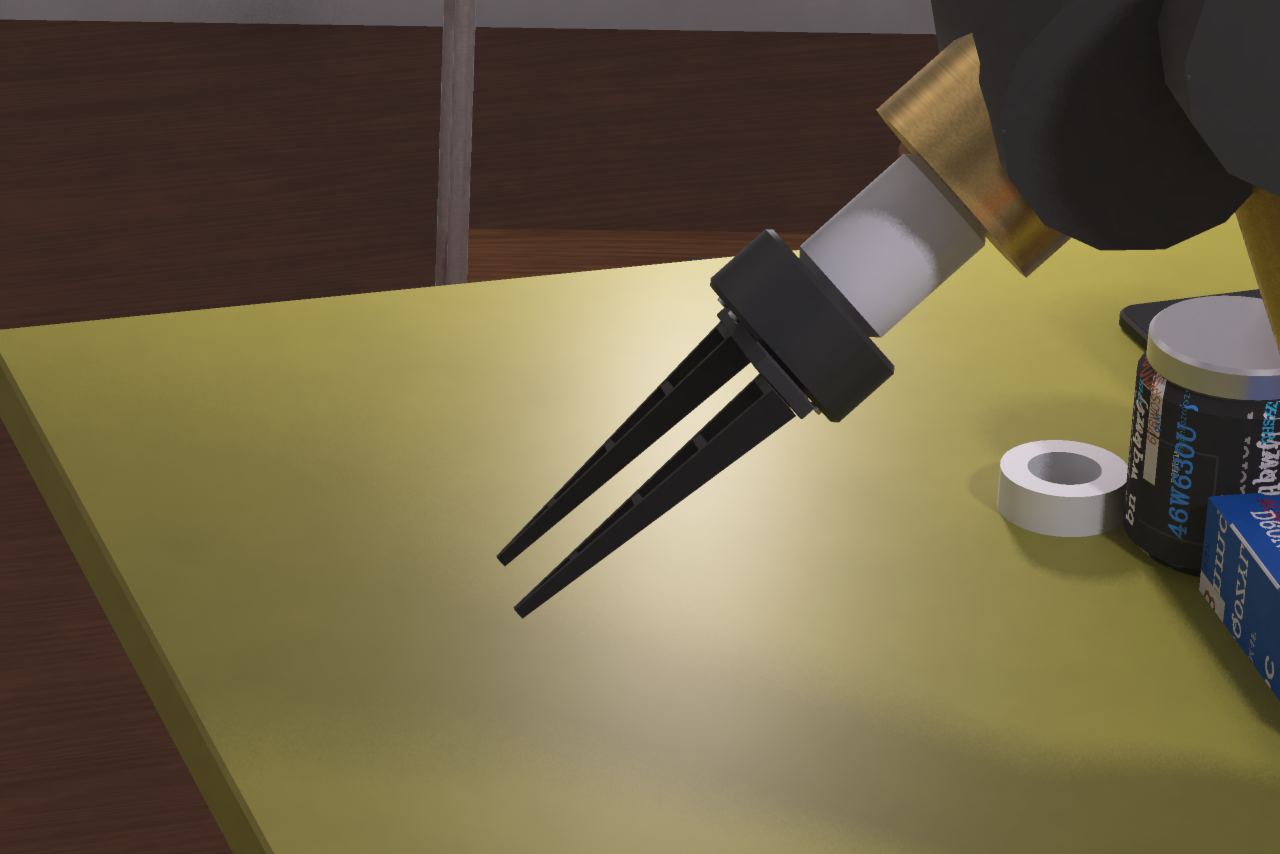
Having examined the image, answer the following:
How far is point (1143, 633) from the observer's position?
2.215 meters

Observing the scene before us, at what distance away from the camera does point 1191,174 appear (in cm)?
177.4

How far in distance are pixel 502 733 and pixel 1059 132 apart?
18.03 inches

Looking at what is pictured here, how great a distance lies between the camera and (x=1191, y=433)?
2.232 meters

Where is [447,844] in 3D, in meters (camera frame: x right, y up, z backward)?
(-0.073, -0.157, -2.036)

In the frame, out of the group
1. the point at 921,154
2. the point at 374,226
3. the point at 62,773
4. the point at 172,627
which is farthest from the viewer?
the point at 374,226

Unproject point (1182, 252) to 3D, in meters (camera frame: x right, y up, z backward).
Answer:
(0.258, 0.083, -2.570)

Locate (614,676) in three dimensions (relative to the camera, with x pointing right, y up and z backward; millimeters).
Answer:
(-10, -100, -2162)

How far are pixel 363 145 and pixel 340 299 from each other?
255.2 cm

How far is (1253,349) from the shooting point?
223.7cm

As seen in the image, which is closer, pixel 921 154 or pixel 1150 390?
pixel 921 154

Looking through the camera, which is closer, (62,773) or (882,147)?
(62,773)

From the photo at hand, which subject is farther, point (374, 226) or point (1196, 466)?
point (374, 226)

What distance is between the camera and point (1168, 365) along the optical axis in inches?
87.98

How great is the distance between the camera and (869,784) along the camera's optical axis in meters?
2.091

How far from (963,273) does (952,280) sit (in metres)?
0.010

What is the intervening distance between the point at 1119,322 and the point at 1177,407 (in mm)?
258

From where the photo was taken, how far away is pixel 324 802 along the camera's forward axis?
81.11 inches

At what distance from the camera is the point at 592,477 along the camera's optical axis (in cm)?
186.1

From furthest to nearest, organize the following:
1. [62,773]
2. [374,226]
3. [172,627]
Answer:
[374,226], [62,773], [172,627]

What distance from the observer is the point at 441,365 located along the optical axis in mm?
2419

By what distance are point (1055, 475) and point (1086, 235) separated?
0.558 m

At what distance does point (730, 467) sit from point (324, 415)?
18.1cm
